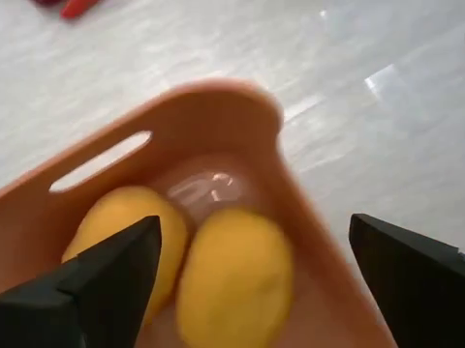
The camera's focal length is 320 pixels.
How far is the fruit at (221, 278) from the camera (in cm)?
14.4
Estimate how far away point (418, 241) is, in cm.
8.0
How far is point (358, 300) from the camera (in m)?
0.14
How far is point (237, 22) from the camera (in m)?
0.20
